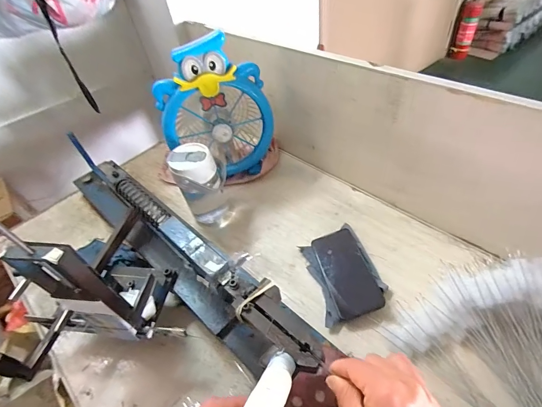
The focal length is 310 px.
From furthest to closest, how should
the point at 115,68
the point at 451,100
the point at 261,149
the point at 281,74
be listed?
the point at 115,68 > the point at 261,149 > the point at 281,74 > the point at 451,100

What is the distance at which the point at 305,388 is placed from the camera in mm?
390

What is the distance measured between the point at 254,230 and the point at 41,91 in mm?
801

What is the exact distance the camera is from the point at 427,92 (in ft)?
1.500

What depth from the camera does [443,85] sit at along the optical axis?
17.32 inches

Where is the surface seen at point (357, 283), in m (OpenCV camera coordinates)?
(0.142, 0.130, 0.507)

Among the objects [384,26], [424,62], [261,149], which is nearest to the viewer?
[261,149]

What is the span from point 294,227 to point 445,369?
13.45 inches

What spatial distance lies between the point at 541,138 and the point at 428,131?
0.472 ft

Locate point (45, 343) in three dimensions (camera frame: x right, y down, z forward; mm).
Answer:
(-306, 190, 450)

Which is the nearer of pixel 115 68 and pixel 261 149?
pixel 261 149

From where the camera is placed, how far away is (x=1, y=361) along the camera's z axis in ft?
1.304

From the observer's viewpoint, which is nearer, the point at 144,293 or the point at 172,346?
the point at 144,293

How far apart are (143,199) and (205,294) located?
0.181m

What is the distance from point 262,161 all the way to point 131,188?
30.7cm

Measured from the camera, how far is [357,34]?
2.041 m

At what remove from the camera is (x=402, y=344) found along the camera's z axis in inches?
17.48

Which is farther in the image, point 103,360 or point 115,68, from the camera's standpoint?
point 115,68

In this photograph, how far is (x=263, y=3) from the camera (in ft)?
3.884

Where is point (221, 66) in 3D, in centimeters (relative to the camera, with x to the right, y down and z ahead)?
(-9.0, -25.3, 58.8)

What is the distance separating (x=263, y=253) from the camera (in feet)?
2.005

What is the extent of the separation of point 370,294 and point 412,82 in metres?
0.335

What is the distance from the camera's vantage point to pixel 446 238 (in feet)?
1.878
